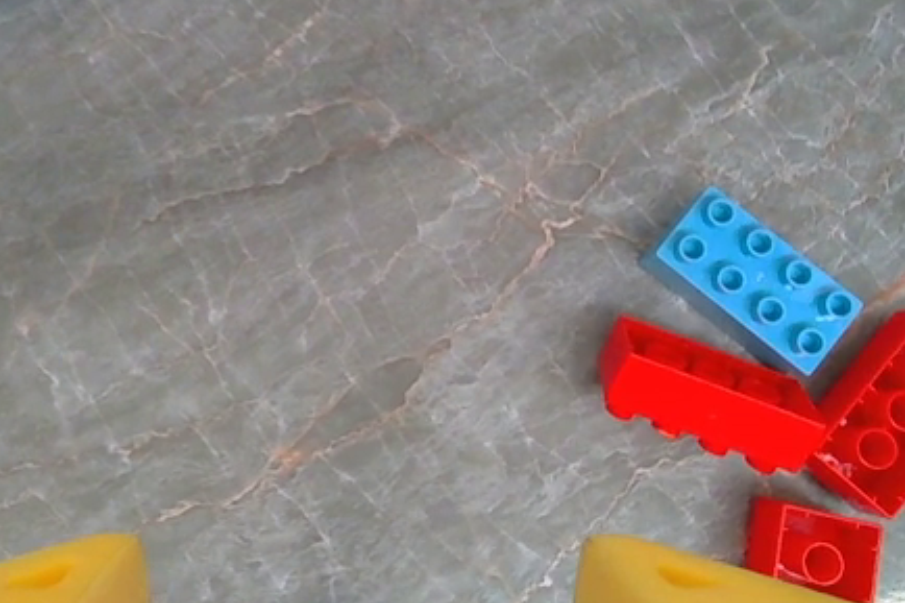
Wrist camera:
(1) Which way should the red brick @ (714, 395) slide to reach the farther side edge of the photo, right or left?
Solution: Left
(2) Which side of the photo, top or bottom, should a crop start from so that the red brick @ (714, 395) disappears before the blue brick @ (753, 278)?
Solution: Bottom
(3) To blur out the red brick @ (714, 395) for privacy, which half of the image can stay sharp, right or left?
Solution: Left
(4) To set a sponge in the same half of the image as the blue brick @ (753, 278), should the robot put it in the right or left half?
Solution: Right
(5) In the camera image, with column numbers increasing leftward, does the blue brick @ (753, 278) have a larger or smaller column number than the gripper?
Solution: Smaller
